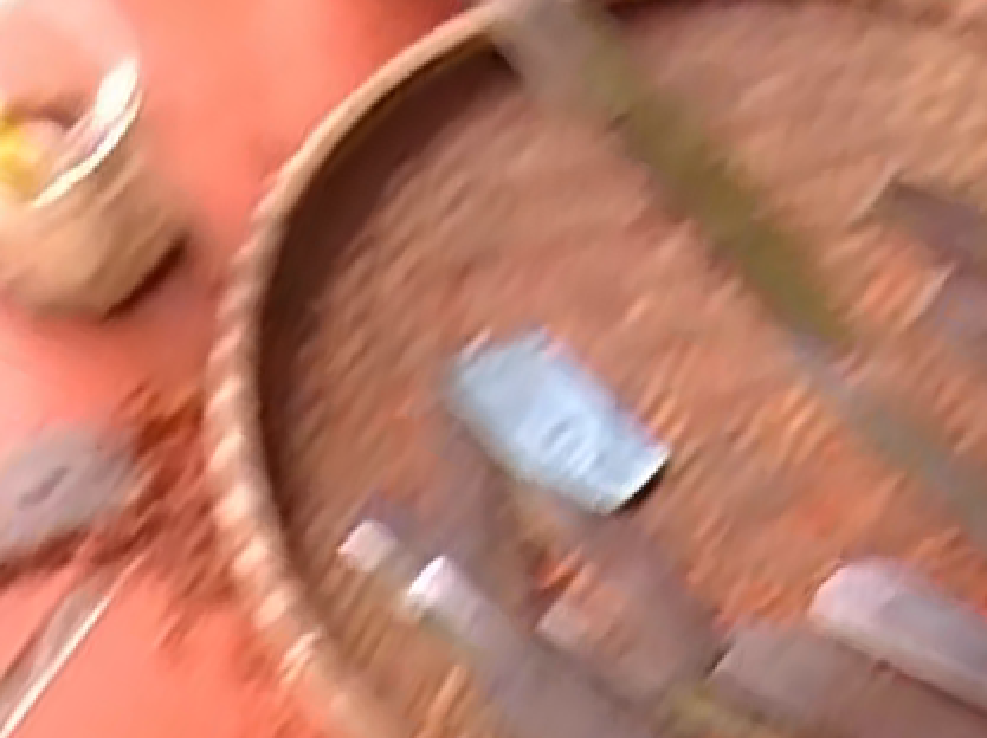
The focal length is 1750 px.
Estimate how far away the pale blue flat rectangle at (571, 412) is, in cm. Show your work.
Opposite edges: (470, 345), (635, 505)
True span: about 7.3 cm
Apparent span = sqrt((635 - 470)^2 + (505 - 345)^2) = 230 px
Distance = focal length * true span / apparent span = 1750 * 7.3 / 230 = 55.5 cm
